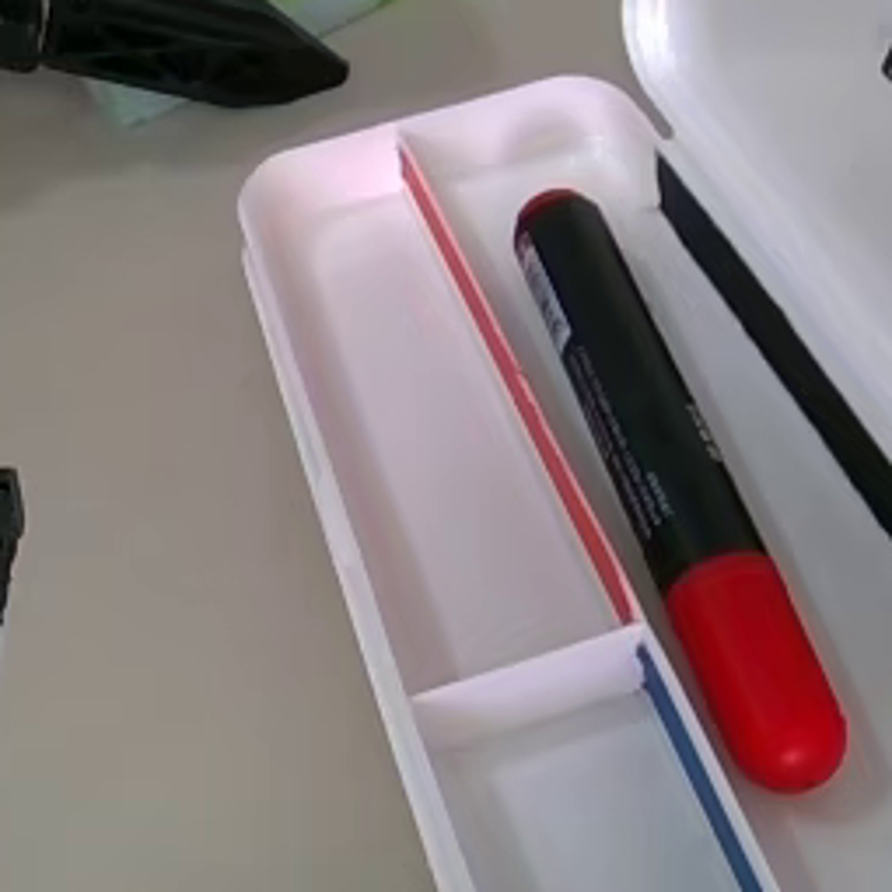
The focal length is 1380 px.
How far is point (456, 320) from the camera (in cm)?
27.3
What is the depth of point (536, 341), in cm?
26.6
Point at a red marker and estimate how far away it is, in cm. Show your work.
Location: (676, 480)
Edge pixels: (626, 514), (725, 470)
Apparent size = √((725 - 626)² + (514 - 470)²) = 108 px
Physical size ≈ 1.7 cm
Distance = focal length · physical size / apparent size = 1380 · 1.7 / 108 = 21.7 cm
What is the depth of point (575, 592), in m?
0.231
